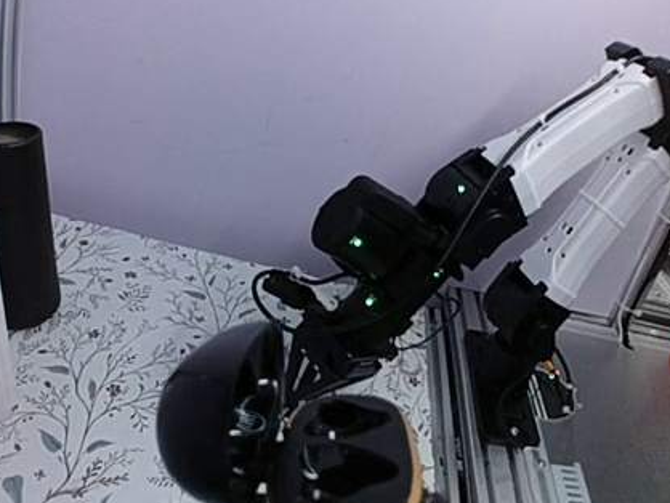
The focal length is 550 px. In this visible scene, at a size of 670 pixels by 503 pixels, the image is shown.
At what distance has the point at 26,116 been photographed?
0.753 metres

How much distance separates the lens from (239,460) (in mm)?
72

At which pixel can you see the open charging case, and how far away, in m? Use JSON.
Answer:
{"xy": [345, 478], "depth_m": 0.072}

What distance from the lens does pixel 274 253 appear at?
81.5 centimetres

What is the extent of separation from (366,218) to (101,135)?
0.523 m

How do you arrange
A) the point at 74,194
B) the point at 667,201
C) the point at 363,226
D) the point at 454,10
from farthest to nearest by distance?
the point at 74,194 > the point at 667,201 > the point at 454,10 > the point at 363,226

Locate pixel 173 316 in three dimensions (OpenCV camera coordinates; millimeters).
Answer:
(-189, 76, 620)

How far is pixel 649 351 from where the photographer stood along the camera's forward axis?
754 millimetres

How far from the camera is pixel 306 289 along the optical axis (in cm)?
54.3

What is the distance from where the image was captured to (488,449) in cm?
52.6

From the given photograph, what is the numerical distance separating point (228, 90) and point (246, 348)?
0.676 metres

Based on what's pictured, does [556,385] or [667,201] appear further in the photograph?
[667,201]

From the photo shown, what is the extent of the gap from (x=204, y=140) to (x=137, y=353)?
32.9cm

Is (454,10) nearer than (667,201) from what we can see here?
Yes

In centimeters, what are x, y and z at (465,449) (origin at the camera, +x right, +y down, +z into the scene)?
(13.3, 20.3, 52.5)

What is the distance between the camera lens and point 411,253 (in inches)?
17.83

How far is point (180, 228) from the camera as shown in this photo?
2.662ft

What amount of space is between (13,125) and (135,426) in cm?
32.2
